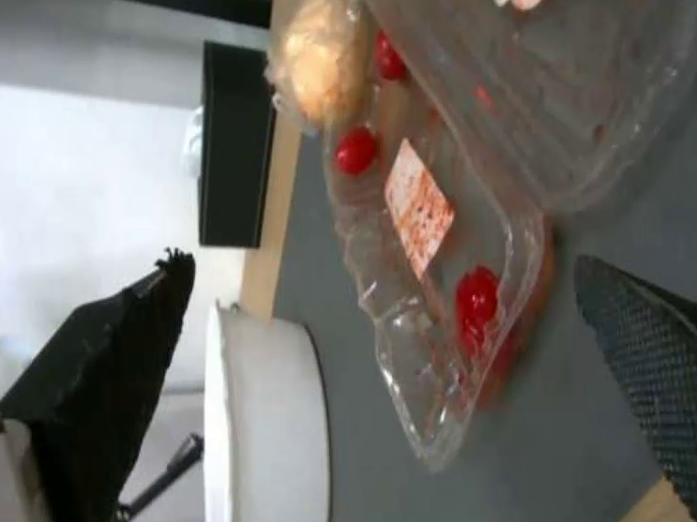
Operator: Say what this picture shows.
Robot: A clear plastic container holding a few red, tomato-like items and a stained white label sits on a dark grey surface between two black gripper fingers.
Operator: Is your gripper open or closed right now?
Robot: Open
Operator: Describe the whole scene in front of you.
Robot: Your two black fingers are on either side of a dark grey surface with clear plastic packaging on it, holding small shiny red items and a white piece with reddish stains. A yellowish item in clear wrap sits near the top, and a round white container is at the bottom. On the left, beyond a light wooden edge, there is a black box-like object and a pale background.
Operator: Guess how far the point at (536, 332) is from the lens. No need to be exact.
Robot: 181 millimeters
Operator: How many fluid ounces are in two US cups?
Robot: 16 fluid ounces
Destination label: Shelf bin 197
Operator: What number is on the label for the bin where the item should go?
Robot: 197
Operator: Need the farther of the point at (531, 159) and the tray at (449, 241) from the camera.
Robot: the tray at (449, 241)
